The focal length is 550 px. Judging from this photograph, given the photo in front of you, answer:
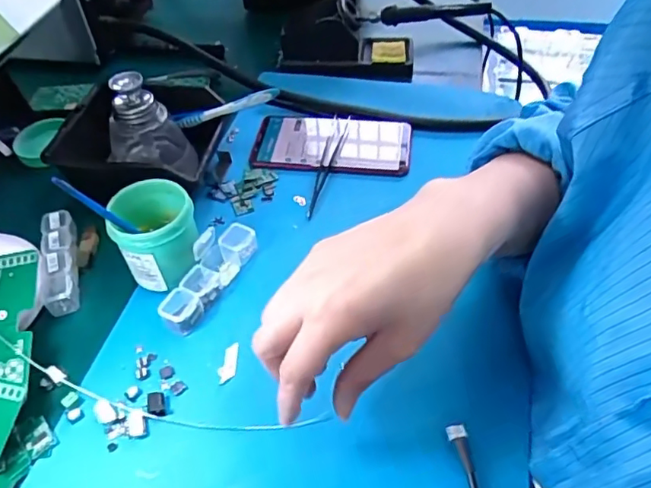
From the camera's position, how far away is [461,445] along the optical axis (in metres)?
0.335

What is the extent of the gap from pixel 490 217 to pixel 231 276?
0.725 ft

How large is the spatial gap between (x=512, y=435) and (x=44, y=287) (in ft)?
1.158

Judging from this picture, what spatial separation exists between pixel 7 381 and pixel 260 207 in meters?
0.233

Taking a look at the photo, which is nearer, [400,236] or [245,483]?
[400,236]

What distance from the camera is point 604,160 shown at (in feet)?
0.886

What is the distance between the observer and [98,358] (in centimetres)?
39.3

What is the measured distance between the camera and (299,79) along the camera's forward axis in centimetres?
63.5

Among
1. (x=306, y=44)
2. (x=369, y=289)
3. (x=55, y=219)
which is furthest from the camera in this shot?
(x=306, y=44)

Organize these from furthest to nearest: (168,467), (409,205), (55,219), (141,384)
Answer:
1. (55,219)
2. (141,384)
3. (168,467)
4. (409,205)

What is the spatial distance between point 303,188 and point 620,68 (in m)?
0.293

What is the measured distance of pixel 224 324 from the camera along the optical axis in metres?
0.409

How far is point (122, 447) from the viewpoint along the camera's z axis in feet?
1.142

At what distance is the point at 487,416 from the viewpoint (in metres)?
0.345

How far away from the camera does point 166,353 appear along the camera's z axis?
39.3cm

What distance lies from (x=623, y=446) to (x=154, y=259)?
1.021 feet

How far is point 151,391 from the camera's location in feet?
1.225

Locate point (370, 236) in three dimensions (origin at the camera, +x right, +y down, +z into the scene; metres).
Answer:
(0.024, -0.004, 0.293)

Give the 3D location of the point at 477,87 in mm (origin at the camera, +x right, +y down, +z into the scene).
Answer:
(174, -179, 630)

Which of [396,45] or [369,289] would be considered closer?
[369,289]

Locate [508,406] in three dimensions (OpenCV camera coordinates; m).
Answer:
(0.116, 0.103, 0.348)

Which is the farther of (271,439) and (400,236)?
(271,439)

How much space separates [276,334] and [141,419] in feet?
0.441
